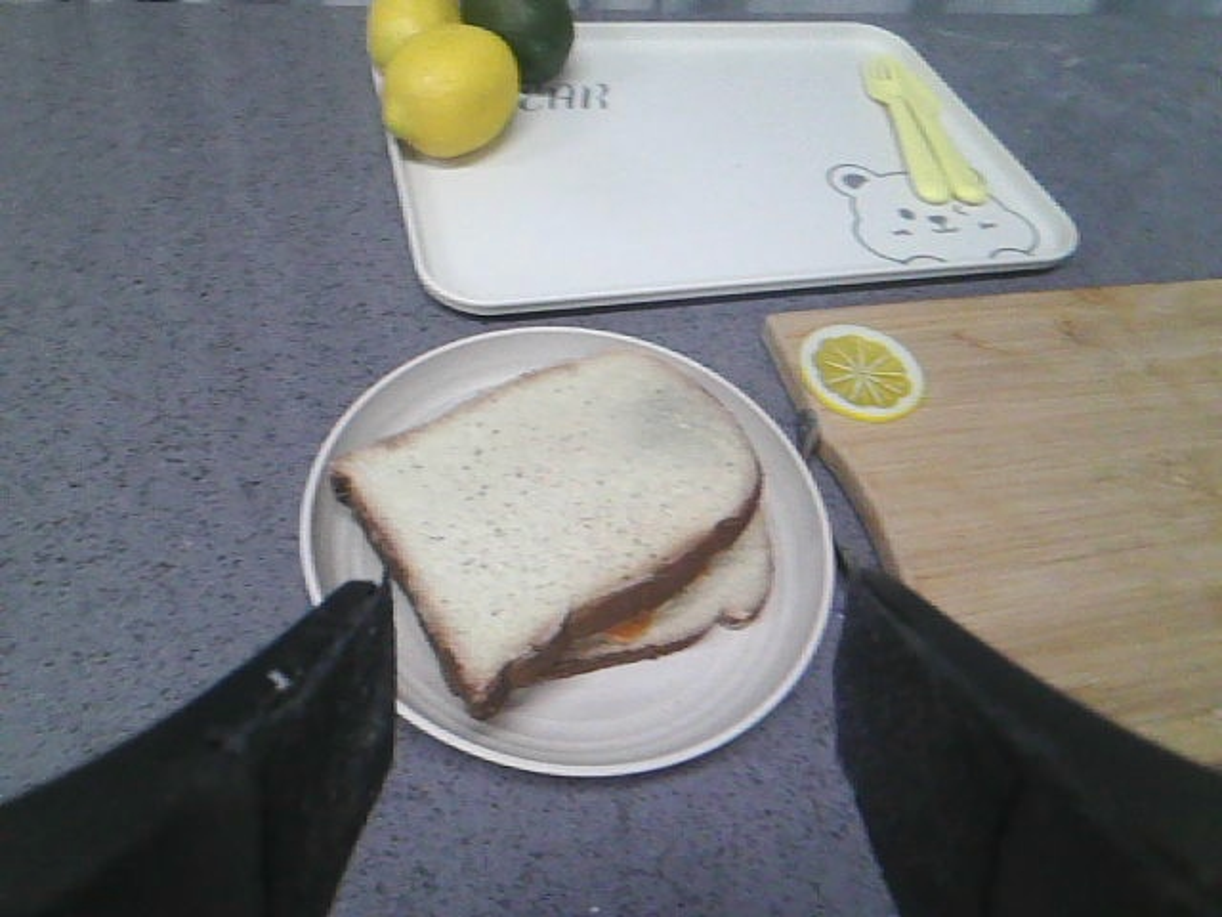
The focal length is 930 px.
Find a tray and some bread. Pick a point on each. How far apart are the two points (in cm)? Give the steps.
Tray: pixel (701, 157), depth ≈ 57.3 cm
Bread: pixel (558, 505), depth ≈ 33.0 cm
Offset across the image ≈ 20.3 cm
Depth offset = 57.3 − 33.0 = 24.3 cm
Straight-line distance = √(offset across the image² + depth offset²) = √(20.3² + 24.3²) = 31.7 cm
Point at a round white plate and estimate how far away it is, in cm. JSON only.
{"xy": [652, 715], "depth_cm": 33.0}
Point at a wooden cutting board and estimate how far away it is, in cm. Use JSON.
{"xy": [1045, 497], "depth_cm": 40.6}
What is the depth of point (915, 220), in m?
0.554
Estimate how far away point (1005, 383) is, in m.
0.451
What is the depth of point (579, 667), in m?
0.333
